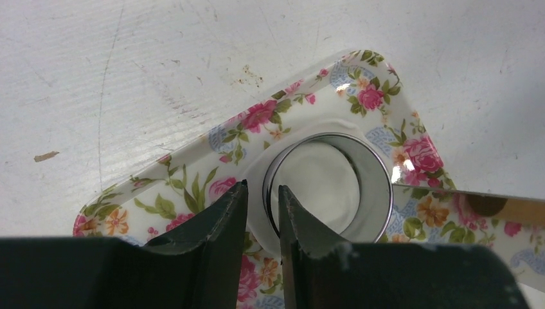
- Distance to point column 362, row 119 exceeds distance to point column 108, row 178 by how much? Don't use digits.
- three centimetres
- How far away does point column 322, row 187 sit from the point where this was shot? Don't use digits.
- eighteen centimetres
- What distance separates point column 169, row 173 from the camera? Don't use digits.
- sixteen centimetres
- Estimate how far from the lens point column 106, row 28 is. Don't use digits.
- sixteen centimetres
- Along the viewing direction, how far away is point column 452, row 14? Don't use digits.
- twenty-one centimetres
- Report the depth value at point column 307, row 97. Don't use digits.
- eighteen centimetres
